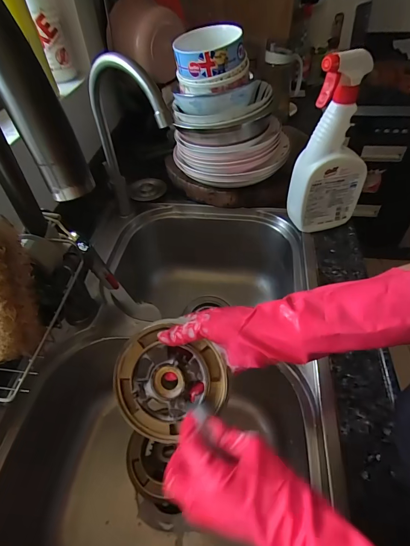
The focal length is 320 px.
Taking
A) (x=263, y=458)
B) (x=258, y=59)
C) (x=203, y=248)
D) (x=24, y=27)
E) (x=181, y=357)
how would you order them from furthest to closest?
(x=258, y=59), (x=203, y=248), (x=24, y=27), (x=181, y=357), (x=263, y=458)

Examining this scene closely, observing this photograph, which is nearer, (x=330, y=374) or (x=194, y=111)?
(x=330, y=374)

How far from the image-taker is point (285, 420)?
466 mm

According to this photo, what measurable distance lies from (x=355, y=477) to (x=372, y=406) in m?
0.083

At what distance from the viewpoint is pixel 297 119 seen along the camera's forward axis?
1001 mm

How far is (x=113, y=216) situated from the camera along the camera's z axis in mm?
630

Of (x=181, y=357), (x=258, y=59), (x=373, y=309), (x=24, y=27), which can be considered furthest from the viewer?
(x=258, y=59)

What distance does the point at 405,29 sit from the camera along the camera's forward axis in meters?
1.337

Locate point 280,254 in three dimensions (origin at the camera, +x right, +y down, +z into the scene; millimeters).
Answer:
(146, -36, 616)

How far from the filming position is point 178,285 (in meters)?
0.743

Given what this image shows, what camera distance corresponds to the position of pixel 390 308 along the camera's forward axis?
0.308 m

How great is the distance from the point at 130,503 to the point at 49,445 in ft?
0.510

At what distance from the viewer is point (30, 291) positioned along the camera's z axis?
12.57 inches

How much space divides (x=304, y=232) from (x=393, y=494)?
0.399 metres

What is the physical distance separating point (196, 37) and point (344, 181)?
1.134 feet

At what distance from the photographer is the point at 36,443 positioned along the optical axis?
0.496m

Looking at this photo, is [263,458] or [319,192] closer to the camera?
[263,458]

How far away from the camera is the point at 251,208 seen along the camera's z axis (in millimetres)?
641

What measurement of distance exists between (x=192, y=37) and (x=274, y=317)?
497 millimetres

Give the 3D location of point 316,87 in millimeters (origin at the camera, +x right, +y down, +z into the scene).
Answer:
(386, -644, 1112)

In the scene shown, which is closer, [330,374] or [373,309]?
[373,309]

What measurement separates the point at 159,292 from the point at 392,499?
543 mm

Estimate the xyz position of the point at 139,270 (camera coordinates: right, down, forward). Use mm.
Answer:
(-144, -5, 710)
